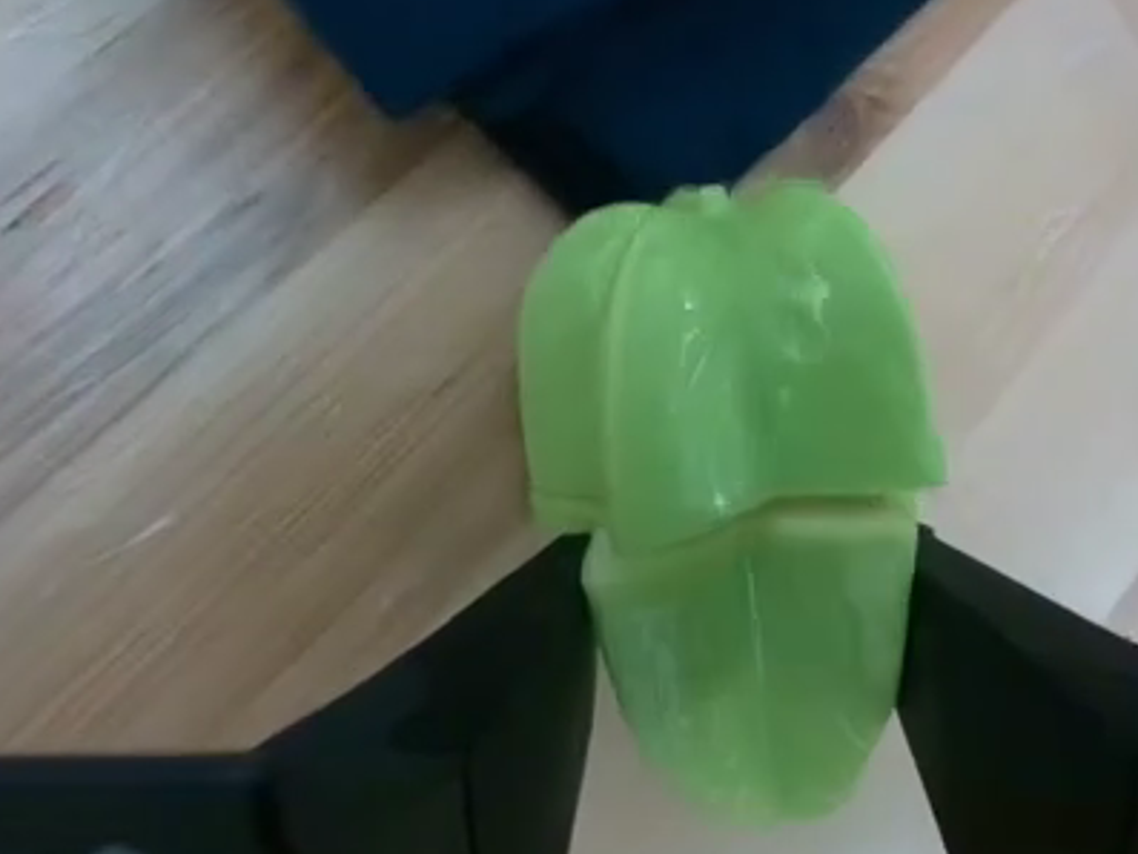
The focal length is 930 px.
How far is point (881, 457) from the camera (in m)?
0.092
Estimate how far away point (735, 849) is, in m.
0.135
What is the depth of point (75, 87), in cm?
10.8
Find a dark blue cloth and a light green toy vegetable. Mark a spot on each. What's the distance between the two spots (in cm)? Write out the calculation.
Dark blue cloth: pixel (634, 18), depth ~ 11.9 cm
Light green toy vegetable: pixel (732, 442), depth ~ 9.2 cm
Gap across the image ~ 5.5 cm
Depth gap = 11.9 - 9.2 = 2.7 cm
Straight-line distance = sqrt(gap across the image**2 + depth gap**2) = sqrt(5.5**2 + 2.7**2) = 6.1 cm
